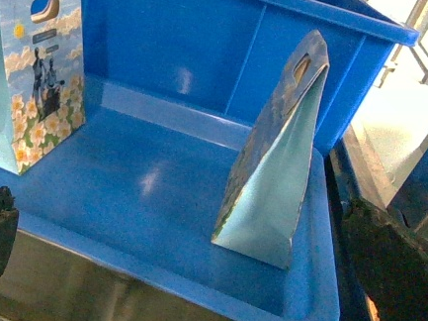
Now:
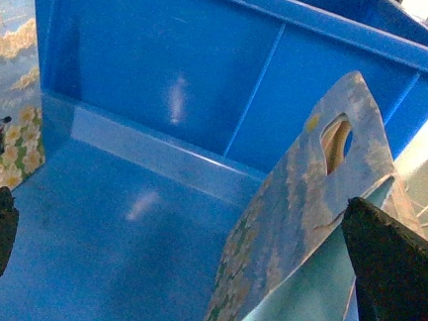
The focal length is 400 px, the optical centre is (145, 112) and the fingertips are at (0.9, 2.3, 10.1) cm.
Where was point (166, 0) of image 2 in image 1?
out of view
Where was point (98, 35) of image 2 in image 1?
[122, 23]
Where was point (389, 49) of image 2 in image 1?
[344, 20]
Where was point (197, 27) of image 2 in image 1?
[198, 12]
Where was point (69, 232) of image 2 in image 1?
[112, 164]
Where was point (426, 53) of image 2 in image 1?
[370, 22]
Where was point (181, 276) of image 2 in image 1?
[200, 190]
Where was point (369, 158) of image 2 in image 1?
[317, 64]
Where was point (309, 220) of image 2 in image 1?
[289, 113]
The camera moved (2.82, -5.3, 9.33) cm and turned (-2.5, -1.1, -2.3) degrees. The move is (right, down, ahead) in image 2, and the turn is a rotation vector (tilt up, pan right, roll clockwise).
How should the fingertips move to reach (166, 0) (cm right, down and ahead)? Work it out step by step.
In image 1: out of view, so can't triangulate
Depth by eye ≈ 31.5 cm
Right of the camera = (x - centre x) * depth / focal length = (166 - 145) * 31.5 / 400 = 1.7 cm
Down from the camera = (y - centre y) * depth / focal length = (0 - 112) * 31.5 / 400 = -8.8 cm
From the fingertips = (right, down, depth) - fingertips = (1.7, -8.8, 31.5) - (0.9, 2.3, 10.1) = (0.8, -11.1, 21.4) cm
Between the fingers? no
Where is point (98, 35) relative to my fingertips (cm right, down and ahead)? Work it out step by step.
In image 1: (122, 23)
Lens distortion: small
Without the rotation = (122, 23) rotated by (2.5, 1.1, 2.3) degrees = (133, 4)
Parallax in x = 133 - 98 = 35 px
Pixels from centre = 133 - 145 = -12 px
Depth = (focal length * move right - pixels from centre * move ahead) / parallax = (400 * 2.82 - (-12) * 9.33) / 35 = (1128 - (-111.96)) / 35 = 1239.96 / 35 = 35.4 cm
Right of the camera = (x - centre x) * depth / focal length = (98 - 145) * 35.4 / 400 = -4.2 cm
Down from the camera = (y - centre y) * depth / focal length = (35 - 112) * 35.4 / 400 = -6.8 cm
From the fingertips = (right, down, depth) - fingertips = (-4.2, -6.8, 35.4) - (0.9, 2.3, 10.1) = (-5.1, -9.1, 25.3) cm
Between the fingers? no
